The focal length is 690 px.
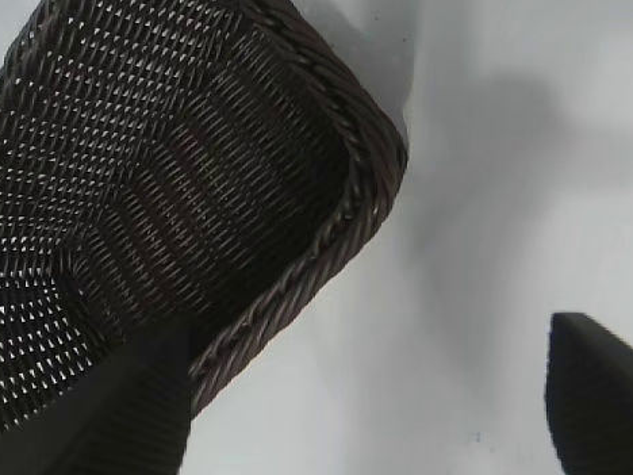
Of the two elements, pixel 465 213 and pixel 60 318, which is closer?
pixel 465 213

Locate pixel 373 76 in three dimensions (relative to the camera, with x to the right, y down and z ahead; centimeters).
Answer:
(2.9, -8.2, 34.8)

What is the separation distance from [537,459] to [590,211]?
0.359ft

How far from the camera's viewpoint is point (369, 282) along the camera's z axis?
34.7 cm

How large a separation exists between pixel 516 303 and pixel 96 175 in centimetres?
24.9

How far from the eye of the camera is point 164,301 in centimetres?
41.1

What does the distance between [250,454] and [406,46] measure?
0.228 metres

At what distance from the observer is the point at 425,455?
330 mm

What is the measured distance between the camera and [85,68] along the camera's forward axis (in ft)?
1.182

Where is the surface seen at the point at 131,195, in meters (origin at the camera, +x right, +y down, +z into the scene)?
(-0.111, -0.026, 0.424)

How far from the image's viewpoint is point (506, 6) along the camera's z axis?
313 millimetres

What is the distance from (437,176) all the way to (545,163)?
5.1 cm

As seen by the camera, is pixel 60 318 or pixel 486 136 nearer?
pixel 486 136

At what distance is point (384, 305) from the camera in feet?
1.123

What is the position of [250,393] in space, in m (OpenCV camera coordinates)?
(-0.035, 0.083, 0.382)

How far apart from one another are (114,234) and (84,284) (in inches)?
1.49

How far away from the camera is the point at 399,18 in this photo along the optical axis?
0.341 meters

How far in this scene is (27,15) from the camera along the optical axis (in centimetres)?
48.9

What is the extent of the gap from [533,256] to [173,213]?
8.17 inches

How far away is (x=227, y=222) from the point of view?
1.271ft
